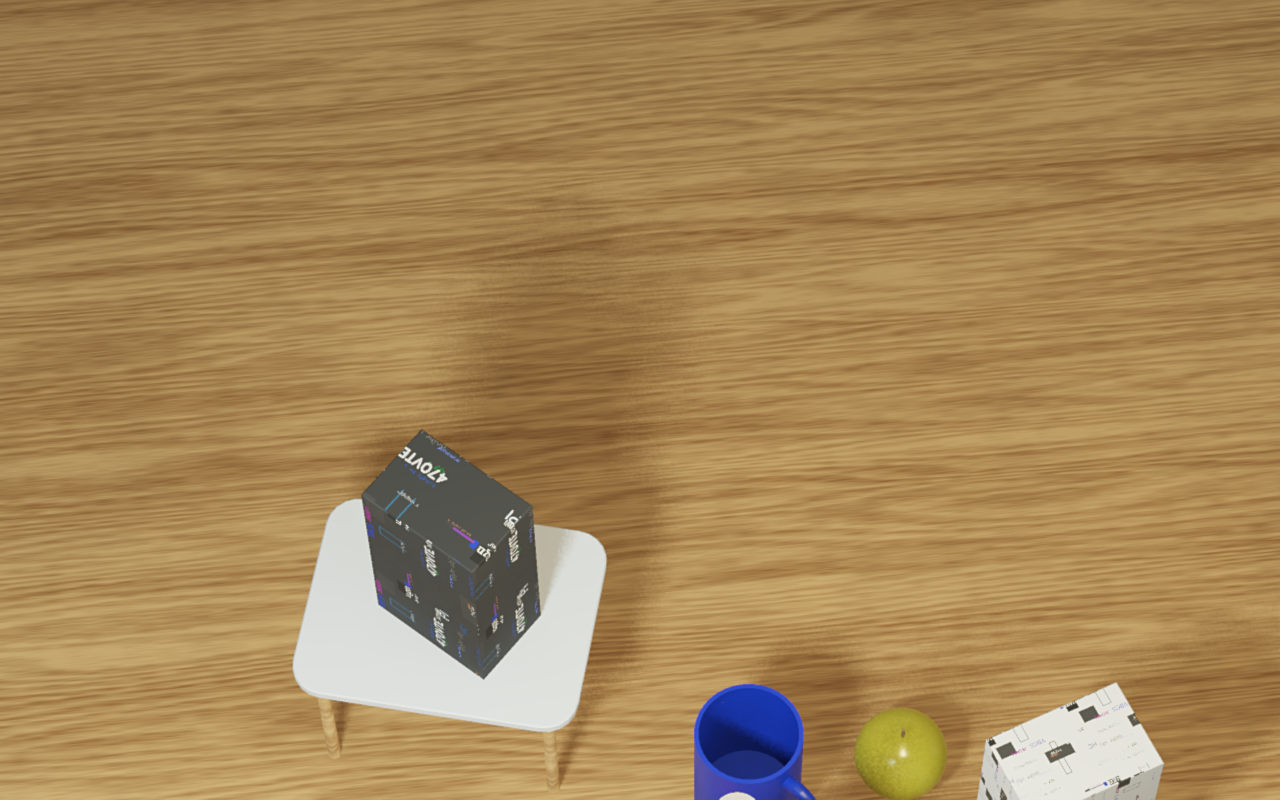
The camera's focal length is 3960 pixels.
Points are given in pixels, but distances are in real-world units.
Point (461, 688) and point (374, 598): distance? A rough figure will do. Reply in plain English. Straight line: 0.1 m.
If I'm looking through this camera, how far away is the box at (452, 553)? A rough figure will do. Reply in plain English. About 2.6 m from the camera.
Depth of point (738, 689) from the viewer? A rough figure will do. Reply in plain English. Approximately 2.7 m.
From the camera's point of view, is point (461, 688) more than 4 m away? (Y/N) N
How far is point (738, 689) from the box at (452, 553)? A rough figure will do. Reply in plain English. approx 0.3 m
What's the camera's distance to point (905, 718)? A rough figure will do. Reply in plain English. About 2.8 m.
